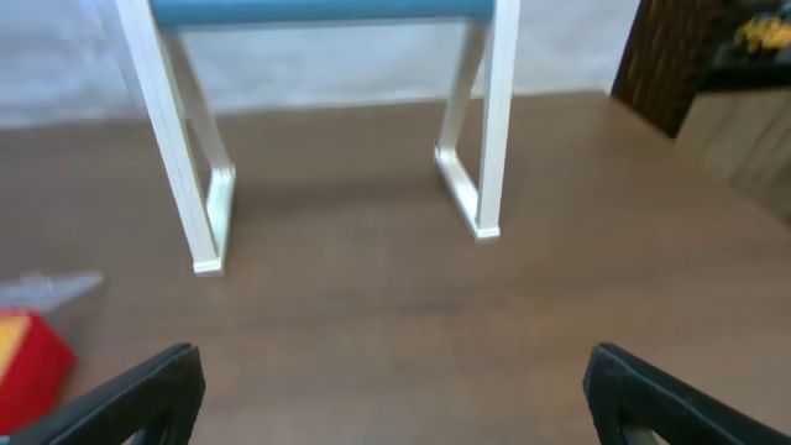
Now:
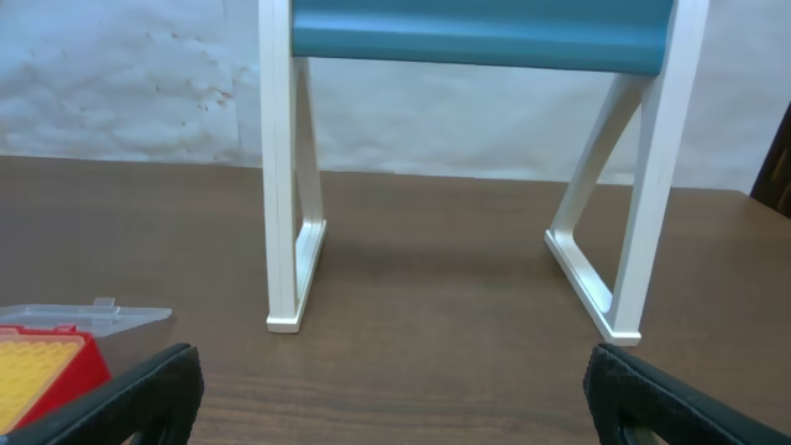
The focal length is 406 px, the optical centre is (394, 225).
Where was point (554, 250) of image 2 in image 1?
[440, 167]
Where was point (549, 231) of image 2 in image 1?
[437, 150]
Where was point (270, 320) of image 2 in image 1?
[196, 267]
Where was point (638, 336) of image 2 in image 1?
[498, 230]
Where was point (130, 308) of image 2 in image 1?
[62, 280]
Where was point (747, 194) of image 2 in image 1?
[607, 92]
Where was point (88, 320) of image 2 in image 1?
[24, 299]
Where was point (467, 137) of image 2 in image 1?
[359, 64]
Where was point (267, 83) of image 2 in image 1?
[140, 60]
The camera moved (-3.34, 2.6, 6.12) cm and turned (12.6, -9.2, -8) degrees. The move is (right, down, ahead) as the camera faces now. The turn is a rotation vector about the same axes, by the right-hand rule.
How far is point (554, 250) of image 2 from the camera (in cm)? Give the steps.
In image 1: (440, 167)
Lens distortion: small
With the camera's turn undone = (440, 167) rotated by (-12.6, 9.2, 8) degrees = (509, 268)
Parallax in x = 509 - 554 = -45 px
Pixels from centre = 509 - 394 = 115 px
Depth = (focal length * move right - pixels from centre * move ahead) / parallax = (406 * (-3.34) - 115 * 6.12) / (-45) = (-1356.04 - 703.8) / (-45) = -2059.84 / (-45) = 45.8 cm
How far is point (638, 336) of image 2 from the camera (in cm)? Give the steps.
In image 1: (498, 230)
Lens distortion: small
With the camera's turn undone = (498, 230) rotated by (-12.6, 9.2, 8) degrees = (567, 345)
Parallax in x = 567 - 638 = -71 px
Pixels from centre = 567 - 394 = 173 px
Depth = (focal length * move right - pixels from centre * move ahead) / parallax = (406 * (-3.34) - 173 * 6.12) / (-71) = (-1356.04 - 1058.76) / (-71) = -2414.8 / (-71) = 34.0 cm
